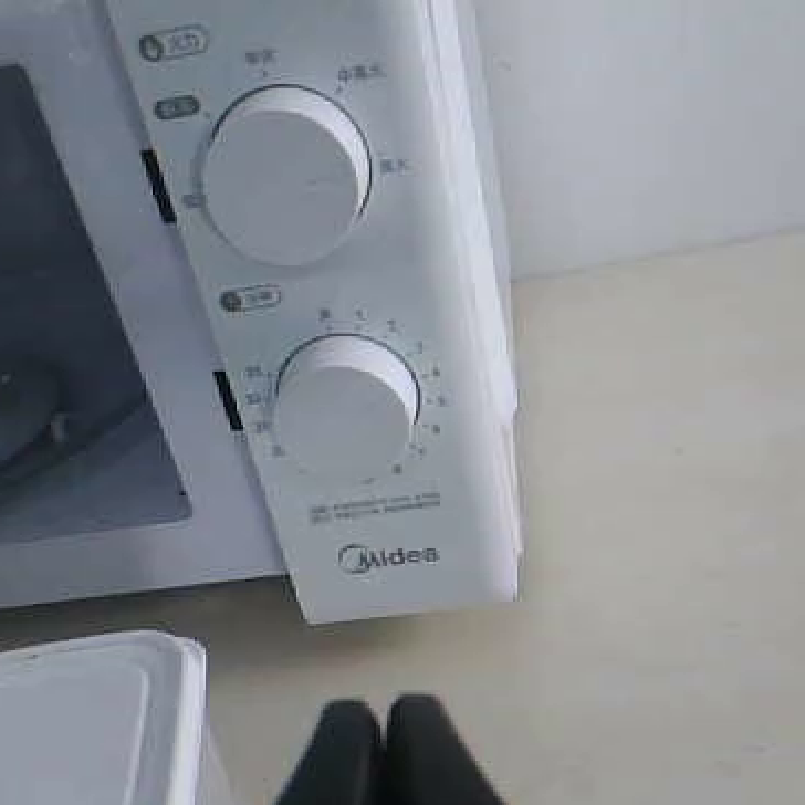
Q: Which side of the microwave at pixel (80,297) is the round dial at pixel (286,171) on in the image, left or right?
[A] left [B] right
A: [B]
Q: To reach the microwave at pixel (80,297), which is stationary, would the round dial move closer to the camera or farther from the camera?
[A] closer [B] farther
A: [B]
Q: Compared with 2 cm, is the round dial narrower?
[A] No [B] Yes
A: [A]
